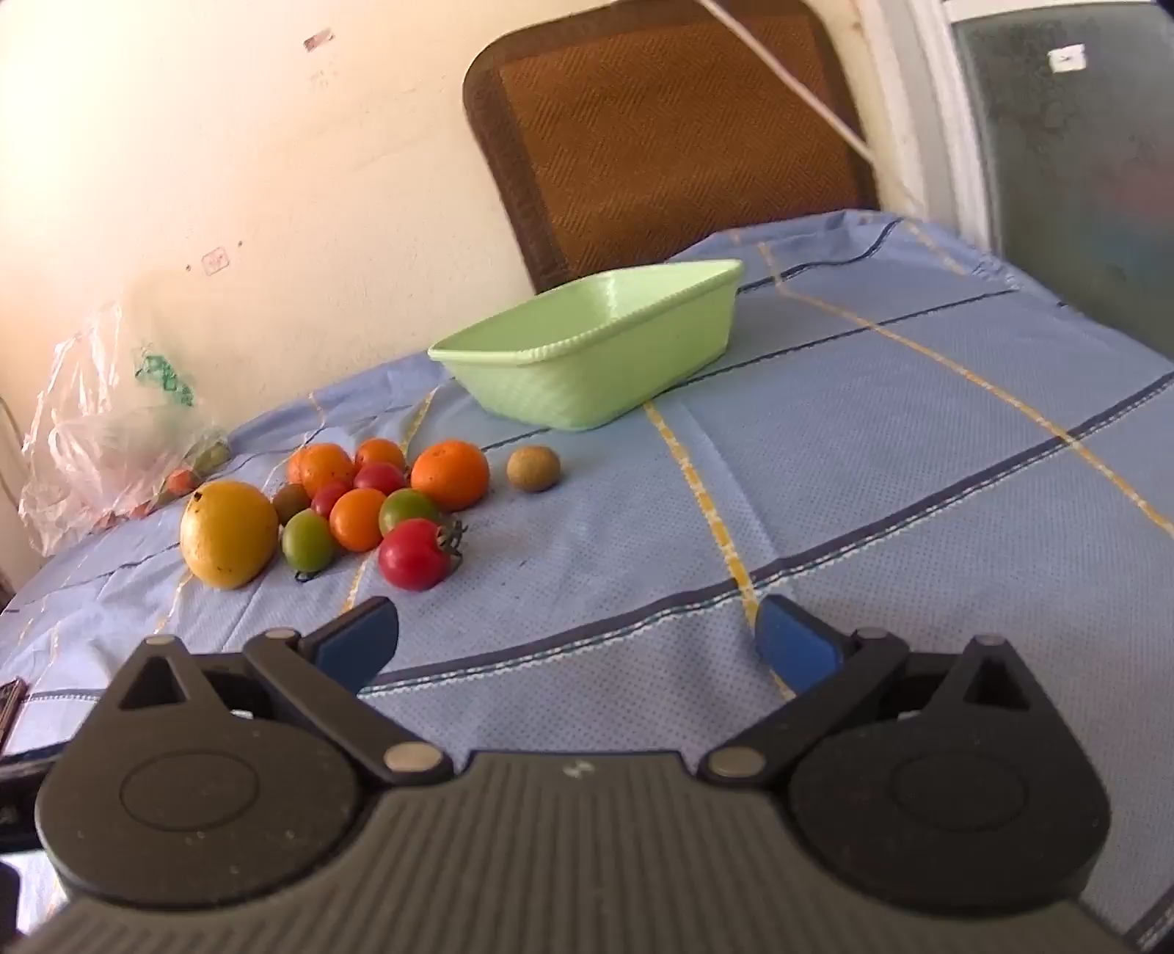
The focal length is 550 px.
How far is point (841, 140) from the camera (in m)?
0.449
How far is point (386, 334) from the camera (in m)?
0.547
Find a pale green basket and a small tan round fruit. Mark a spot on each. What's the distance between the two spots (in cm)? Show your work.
Pale green basket: at (596, 346), depth ≈ 26.1 cm
Small tan round fruit: at (532, 468), depth ≈ 24.8 cm
Offset across the image ≈ 6.7 cm
Depth offset = 26.1 - 24.8 = 1.3 cm
Distance = √(offset across the image² + depth offset²) = √(6.7² + 1.3²) = 6.8 cm
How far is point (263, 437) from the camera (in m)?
0.554
